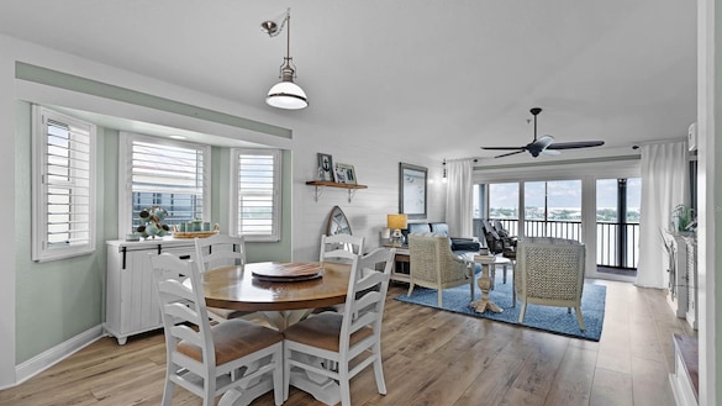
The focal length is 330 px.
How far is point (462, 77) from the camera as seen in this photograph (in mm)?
3112

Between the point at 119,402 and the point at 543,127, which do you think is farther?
the point at 543,127

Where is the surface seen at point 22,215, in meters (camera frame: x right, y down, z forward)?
(-2.46, 0.09, 2.36)

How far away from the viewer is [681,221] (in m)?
4.00

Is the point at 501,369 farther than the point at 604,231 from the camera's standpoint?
No

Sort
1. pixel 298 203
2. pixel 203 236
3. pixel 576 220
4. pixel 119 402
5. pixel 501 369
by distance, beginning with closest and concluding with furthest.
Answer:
pixel 119 402 < pixel 501 369 < pixel 203 236 < pixel 298 203 < pixel 576 220

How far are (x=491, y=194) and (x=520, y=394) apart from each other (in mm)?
5622

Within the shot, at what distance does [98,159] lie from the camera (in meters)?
3.02

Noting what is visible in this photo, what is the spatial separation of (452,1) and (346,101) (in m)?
1.82

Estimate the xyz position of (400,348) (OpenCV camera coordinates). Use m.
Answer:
(0.35, 1.28, 2.86)

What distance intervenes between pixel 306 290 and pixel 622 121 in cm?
484

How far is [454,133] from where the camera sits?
517 cm

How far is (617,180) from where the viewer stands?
6040mm

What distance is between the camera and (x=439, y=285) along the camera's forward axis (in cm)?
404

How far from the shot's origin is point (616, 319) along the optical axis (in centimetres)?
374

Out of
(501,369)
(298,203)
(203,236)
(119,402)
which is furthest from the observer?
(298,203)

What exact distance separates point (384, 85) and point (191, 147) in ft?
7.45

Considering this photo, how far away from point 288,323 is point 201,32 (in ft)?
6.96

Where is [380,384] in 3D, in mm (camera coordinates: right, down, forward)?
(130, 1194, 2134)

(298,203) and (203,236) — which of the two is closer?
(203,236)

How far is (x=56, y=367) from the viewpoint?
245 centimetres

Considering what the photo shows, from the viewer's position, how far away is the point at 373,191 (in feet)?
18.5

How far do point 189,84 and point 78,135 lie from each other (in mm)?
1018
